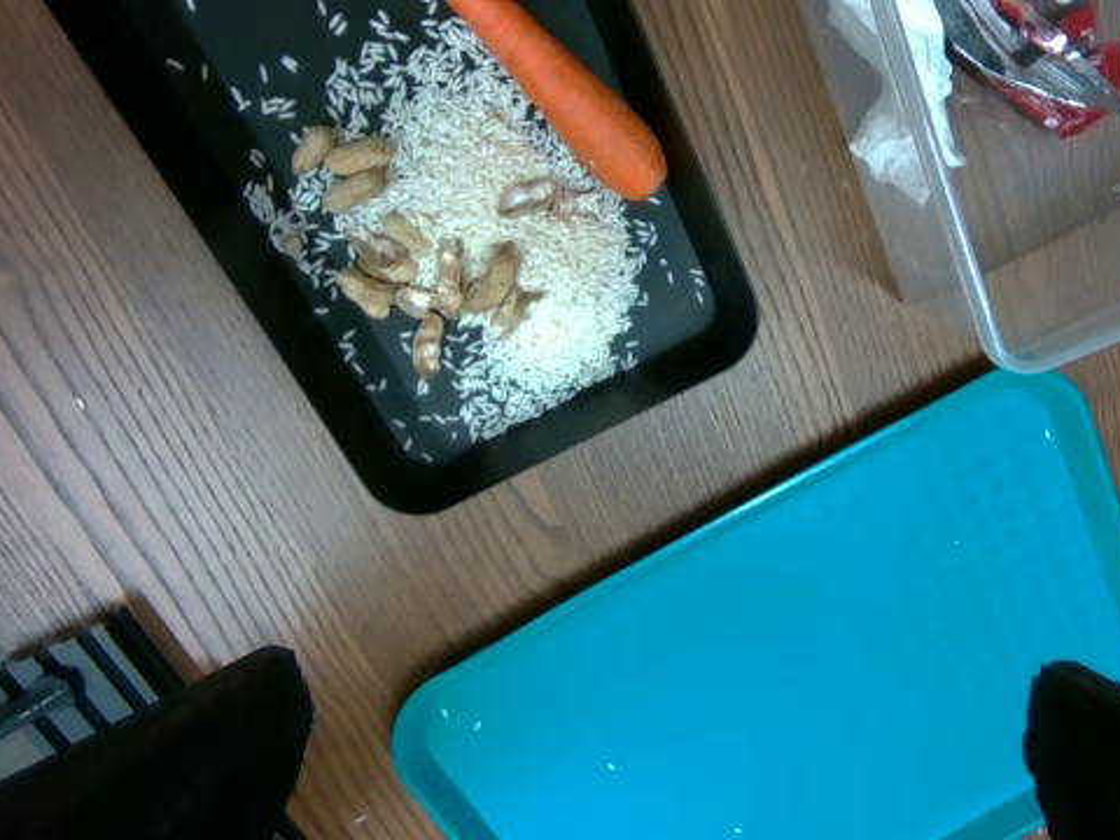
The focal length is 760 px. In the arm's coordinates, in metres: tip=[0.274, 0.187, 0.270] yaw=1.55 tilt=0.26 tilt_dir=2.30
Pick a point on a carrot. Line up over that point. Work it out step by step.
Carrot: pixel (603, 129)
Spot straight below the gripper: (557, 336)
Gap right in the image: about 0.021 m
Gap up in the image: about 0.088 m
Image right, in the arm's axes = (cos(yaw), sin(yaw)) = (cos(1.55), sin(1.55)) = (0.021, 1.000)
Image up, in the arm's axes = (-sin(yaw), cos(yaw)) = (-1.000, 0.021)
Move = gap right * image right + gap up * image up = 0.021 * (0.021, 1.000) + 0.088 * (-1.000, 0.021) = (-0.088, 0.023) m
New position = tip + move = (0.274, 0.187) + (-0.088, 0.023) = (0.186, 0.210) m
Length of the move = sqrt((-0.088)^2 + 0.023^2) = 0.091 m
Lined up before moving (within 0.02 m)? 0.091 >= 0.02, so no
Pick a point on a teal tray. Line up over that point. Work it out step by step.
Teal tray: pixel (773, 689)
Spot straight below the gripper: (557, 336)
Gap right in the image: about 0.115 m
Gap up in the image: about -0.207 m
Image right, in the arm's axes = (cos(yaw), sin(yaw)) = (cos(1.55), sin(1.55)) = (0.021, 1.000)
Image up, in the arm's axes = (-sin(yaw), cos(yaw)) = (-1.000, 0.021)
Move = gap right * image right + gap up * image up = 0.115 * (0.021, 1.000) + (-0.207) * (-1.000, 0.021) = (0.209, 0.111) m
New position = tip + move = (0.274, 0.187) + (0.209, 0.111) = (0.483, 0.298) m
Length of the move = sqrt(0.209^2 + 0.111^2) = 0.237 m
Lined up before moving (within 0.02 m)? 0.237 >= 0.02, so no
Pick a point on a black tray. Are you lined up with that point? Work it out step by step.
Black tray: pixel (421, 467)
Spot straight below the gripper: (557, 336)
Gap right in the image: about -0.066 m
Gap up in the image: about -0.061 m
Image right, in the arm's axes = (cos(yaw), sin(yaw)) = (cos(1.55), sin(1.55)) = (0.021, 1.000)
Image up, in the arm's axes = (-sin(yaw), cos(yaw)) = (-1.000, 0.021)
Move = gap right * image right + gap up * image up = -0.066 * (0.021, 1.000) + (-0.061) * (-1.000, 0.021) = (0.060, -0.067) m
New position = tip + move = (0.274, 0.187) + (0.060, -0.067) = (0.334, 0.120) m
Length of the move = sqrt(0.060^2 + (-0.067)^2) = 0.090 m
Lined up (within 0.02 m)? 0.090 >= 0.02, so no
